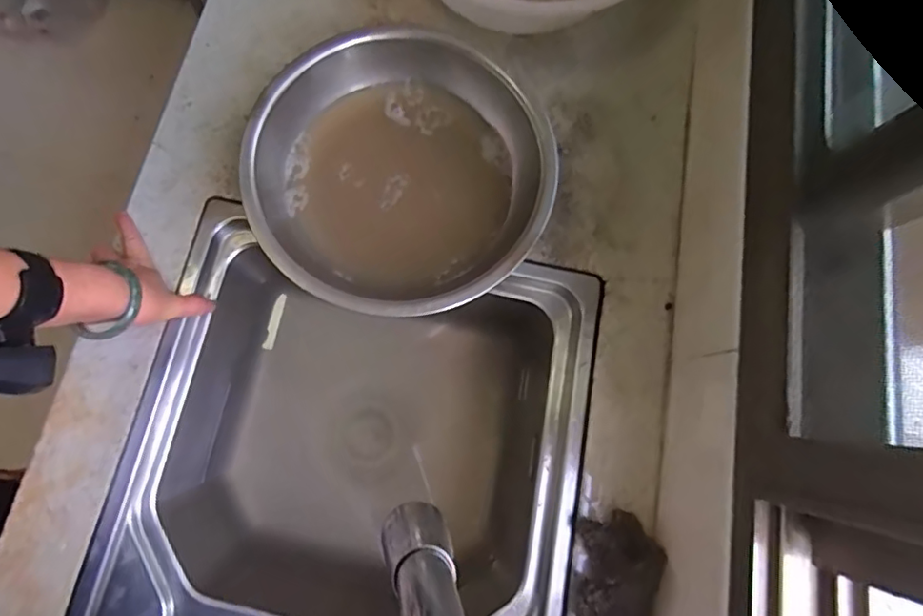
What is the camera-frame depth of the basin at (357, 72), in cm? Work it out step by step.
Edge pixels: (239, 171), (558, 171)
True size across the view ~ 32.6 cm
Size in pixels = 558 - 239 = 319 px
Focal length ~ 550 px
Distance = focal length * true size / size in pixels = 550 * 32.6 / 319 = 56.2 cm
